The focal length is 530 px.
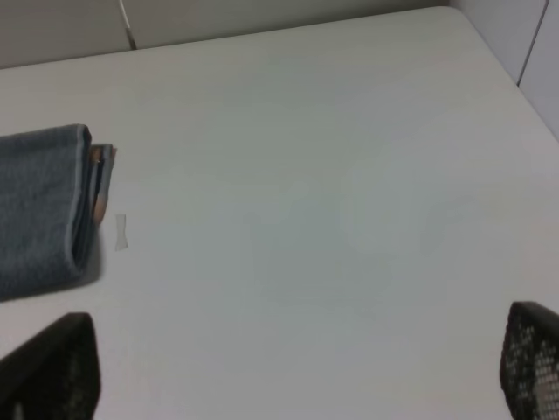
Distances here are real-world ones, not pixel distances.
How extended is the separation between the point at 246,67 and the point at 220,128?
108 mm

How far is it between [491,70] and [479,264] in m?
0.276

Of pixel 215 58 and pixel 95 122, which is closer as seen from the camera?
pixel 95 122

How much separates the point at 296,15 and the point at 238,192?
0.298 m

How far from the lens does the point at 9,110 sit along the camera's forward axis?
1.958 feet

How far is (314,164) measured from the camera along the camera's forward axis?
1.713 feet

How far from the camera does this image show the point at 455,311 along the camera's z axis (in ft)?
1.346

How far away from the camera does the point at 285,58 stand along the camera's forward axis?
0.641 metres

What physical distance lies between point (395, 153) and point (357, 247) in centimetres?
12.4

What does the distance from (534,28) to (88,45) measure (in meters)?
0.506

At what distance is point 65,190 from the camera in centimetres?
49.4

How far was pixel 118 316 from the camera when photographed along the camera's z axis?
0.423 meters

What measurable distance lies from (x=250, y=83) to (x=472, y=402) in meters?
0.405

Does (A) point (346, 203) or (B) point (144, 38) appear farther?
(B) point (144, 38)

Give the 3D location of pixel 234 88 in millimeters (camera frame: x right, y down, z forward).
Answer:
(-53, -138, 607)

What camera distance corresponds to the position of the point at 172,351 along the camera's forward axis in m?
0.401

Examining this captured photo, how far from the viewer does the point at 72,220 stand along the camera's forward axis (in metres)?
0.465

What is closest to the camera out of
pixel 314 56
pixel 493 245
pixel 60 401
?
pixel 60 401

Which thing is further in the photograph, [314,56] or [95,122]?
[314,56]

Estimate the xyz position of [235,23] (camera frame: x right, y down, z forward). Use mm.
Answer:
(-58, -235, 672)

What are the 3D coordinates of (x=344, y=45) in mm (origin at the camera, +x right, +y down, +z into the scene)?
(77, -200, 652)

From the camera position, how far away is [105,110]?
0.589m

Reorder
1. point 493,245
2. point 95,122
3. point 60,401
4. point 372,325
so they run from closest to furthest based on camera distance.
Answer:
point 60,401
point 372,325
point 493,245
point 95,122
